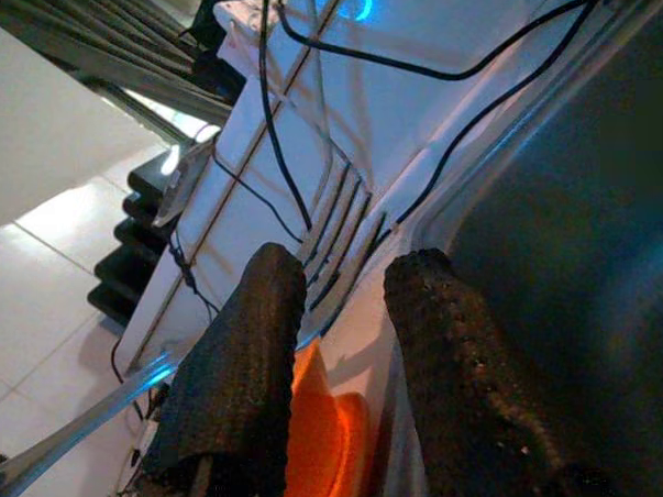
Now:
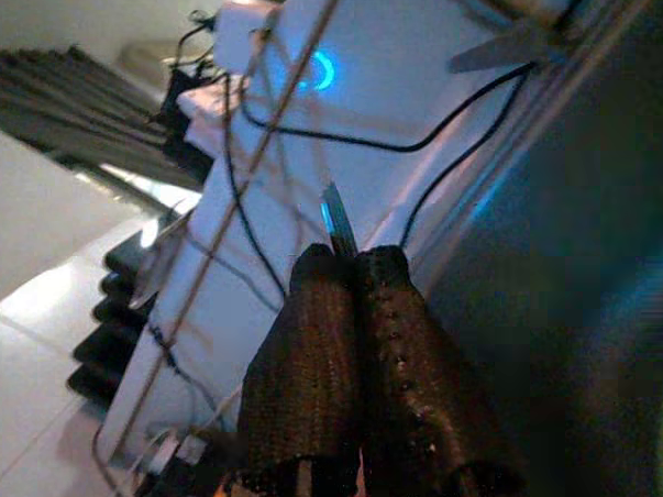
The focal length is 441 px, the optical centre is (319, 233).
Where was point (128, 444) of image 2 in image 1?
[144, 359]
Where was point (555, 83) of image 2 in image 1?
[629, 9]
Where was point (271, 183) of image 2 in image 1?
[304, 106]
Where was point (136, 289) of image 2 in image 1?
[161, 207]
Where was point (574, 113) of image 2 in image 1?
[645, 44]
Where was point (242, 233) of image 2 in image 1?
[271, 156]
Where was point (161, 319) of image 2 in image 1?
[183, 240]
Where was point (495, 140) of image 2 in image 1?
[551, 71]
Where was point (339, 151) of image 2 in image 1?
[378, 77]
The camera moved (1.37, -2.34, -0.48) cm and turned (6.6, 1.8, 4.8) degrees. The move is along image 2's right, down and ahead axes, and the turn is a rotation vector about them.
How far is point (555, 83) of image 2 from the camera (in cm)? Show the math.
Same point in image 1: (629, 9)
Lens distortion: small
Without the rotation = (629, 9) rotated by (-6.6, -1.8, -4.8) degrees = (577, 51)
Parallax in y = 51 − 83 = -32 px
Pixels from centre = 51 − 233 = -182 px
Depth = (focal length × move down − pixels from centre × move ahead) ÷ parallax = (441 × (-2.34) − (-182) × (-0.48)) ÷ (-32) = (-1031.94 − 87.36) ÷ (-32) = -1119.3 ÷ (-32) = 35.0 cm
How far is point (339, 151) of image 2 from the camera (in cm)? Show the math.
Same point in image 1: (378, 77)
Lens distortion: small
Without the rotation = (378, 77) rotated by (-6.6, -1.8, -4.8) degrees = (352, 129)
Parallax in y = 129 − 151 = -22 px
Pixels from centre = 129 − 233 = -104 px
Depth = (focal length × move down − pixels from centre × move ahead) ÷ parallax = (441 × (-2.34) − (-104) × (-0.48)) ÷ (-22) = (-1031.94 − 49.92) ÷ (-22) = -1081.86 ÷ (-22) = 49.2 cm
